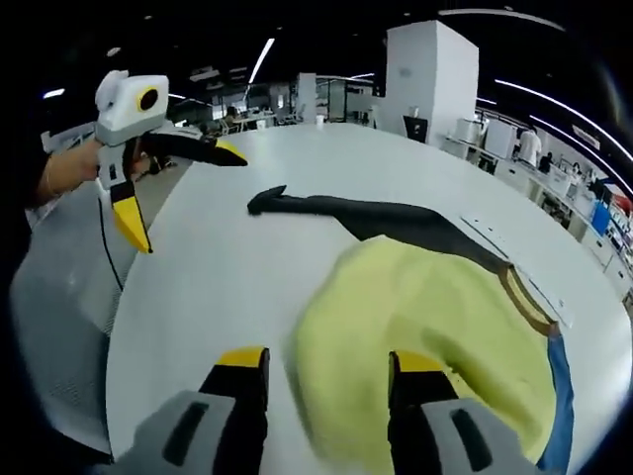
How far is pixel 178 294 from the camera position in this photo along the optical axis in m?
0.186

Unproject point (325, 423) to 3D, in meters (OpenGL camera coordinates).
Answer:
(0.000, -0.112, -0.105)

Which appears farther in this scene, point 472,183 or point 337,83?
point 337,83

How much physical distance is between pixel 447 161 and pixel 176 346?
0.956m

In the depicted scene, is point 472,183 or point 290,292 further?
point 472,183

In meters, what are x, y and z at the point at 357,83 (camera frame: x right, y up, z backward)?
(0.925, 5.028, -4.572)

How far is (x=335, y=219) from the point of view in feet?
0.994

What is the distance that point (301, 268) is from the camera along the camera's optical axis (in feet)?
0.735

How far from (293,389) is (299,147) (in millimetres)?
743

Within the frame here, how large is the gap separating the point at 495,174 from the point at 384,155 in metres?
1.785

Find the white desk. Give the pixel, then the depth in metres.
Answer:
(226, 288), 0.198 metres

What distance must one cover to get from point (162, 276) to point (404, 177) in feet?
1.725

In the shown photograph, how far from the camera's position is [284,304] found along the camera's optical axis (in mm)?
187

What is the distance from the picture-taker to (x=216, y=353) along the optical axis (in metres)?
0.143

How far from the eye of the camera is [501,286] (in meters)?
0.194

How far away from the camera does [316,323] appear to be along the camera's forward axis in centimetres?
14.7

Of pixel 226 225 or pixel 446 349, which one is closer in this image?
pixel 446 349

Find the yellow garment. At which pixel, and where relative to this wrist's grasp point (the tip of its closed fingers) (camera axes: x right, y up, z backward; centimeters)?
[424, 327], offset (7.7, -1.0, -3.7)

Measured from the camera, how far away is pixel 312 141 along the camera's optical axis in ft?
2.615
